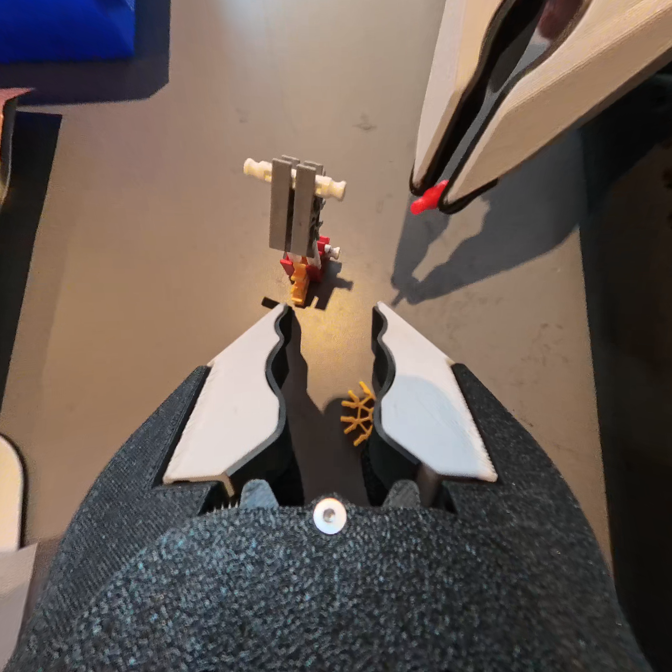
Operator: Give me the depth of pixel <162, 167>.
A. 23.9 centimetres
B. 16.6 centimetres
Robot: B. 16.6 centimetres
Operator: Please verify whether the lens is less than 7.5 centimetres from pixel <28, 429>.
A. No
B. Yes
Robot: A. No
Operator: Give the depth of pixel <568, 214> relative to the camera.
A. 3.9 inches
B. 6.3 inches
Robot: B. 6.3 inches
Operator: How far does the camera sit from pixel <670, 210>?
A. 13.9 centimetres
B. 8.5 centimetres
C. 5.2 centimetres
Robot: A. 13.9 centimetres
